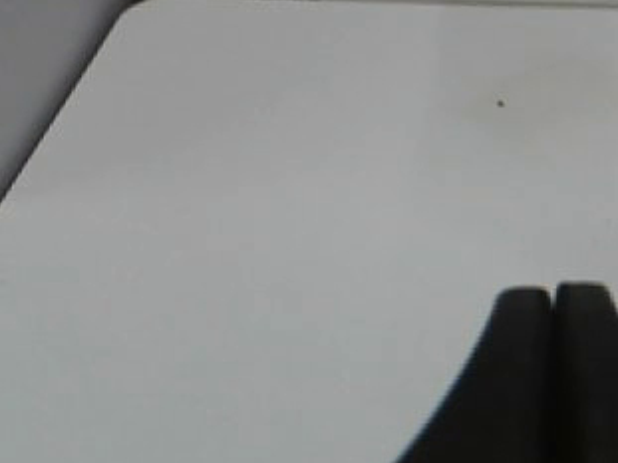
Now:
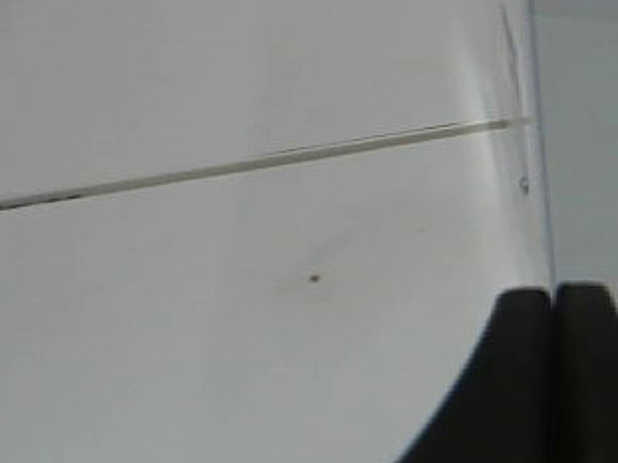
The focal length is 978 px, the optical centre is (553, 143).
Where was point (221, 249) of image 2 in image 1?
[427, 66]
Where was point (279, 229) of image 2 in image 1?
[473, 59]
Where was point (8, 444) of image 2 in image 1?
[267, 179]
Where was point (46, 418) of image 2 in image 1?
[294, 166]
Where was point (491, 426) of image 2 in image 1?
on the gripper
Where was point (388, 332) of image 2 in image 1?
[553, 159]
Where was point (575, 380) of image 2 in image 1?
on the gripper
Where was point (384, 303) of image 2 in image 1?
[552, 135]
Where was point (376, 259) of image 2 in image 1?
[549, 99]
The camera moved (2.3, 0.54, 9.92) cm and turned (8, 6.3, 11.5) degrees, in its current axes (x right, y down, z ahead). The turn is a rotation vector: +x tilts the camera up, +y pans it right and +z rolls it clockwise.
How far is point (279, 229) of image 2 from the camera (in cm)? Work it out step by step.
Same point in image 1: (473, 59)
Lens distortion: small
With the camera's turn undone = (473, 59) rotated by (-8, -6.3, -11.5) degrees = (362, 224)
Parallax in x = 362 - 279 = 83 px
Pixels from centre = 362 - 553 = -191 px
Depth = (focal length * move right - pixels from centre * move ahead) / parallax = (978 * 2.3 - (-191) * 9.92) / 83 = (2249.4 - (-1894.72)) / 83 = 4144.12 / 83 = 49.9 cm
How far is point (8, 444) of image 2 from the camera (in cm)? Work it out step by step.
Same point in image 1: (267, 179)
Lens distortion: too large to triangulate
Depth ~ 39.6 cm
